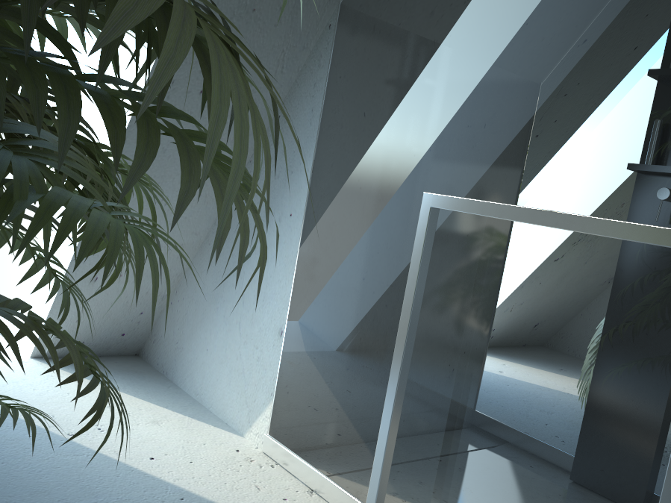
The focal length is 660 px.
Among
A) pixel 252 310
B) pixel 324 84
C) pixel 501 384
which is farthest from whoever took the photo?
pixel 252 310

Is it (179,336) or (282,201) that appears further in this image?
(179,336)

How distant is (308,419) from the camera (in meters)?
1.88

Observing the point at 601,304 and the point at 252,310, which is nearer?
the point at 601,304

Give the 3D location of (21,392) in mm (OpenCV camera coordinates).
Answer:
(-1047, 469, 2179)

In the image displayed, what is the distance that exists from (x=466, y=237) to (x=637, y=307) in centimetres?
41

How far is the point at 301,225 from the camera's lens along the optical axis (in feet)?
6.49

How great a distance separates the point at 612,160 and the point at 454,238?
395 mm

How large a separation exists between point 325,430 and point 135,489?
0.52m

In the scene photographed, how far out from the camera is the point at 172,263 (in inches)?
97.2

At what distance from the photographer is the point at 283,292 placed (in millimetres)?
2021

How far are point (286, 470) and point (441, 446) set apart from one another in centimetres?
62

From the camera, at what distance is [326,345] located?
6.05 ft

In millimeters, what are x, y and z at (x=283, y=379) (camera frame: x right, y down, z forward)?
(-156, 386, 1988)

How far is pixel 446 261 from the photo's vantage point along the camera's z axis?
5.03 feet

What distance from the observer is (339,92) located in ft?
6.18

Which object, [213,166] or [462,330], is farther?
[462,330]

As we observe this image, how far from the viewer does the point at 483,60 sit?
1497mm

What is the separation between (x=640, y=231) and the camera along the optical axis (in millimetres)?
1062

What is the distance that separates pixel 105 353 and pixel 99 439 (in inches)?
33.2

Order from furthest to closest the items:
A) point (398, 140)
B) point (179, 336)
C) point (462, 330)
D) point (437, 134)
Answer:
point (179, 336) → point (398, 140) → point (437, 134) → point (462, 330)

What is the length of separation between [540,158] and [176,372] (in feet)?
5.55

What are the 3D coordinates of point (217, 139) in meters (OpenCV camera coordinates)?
(-0.05, -0.04, 0.26)
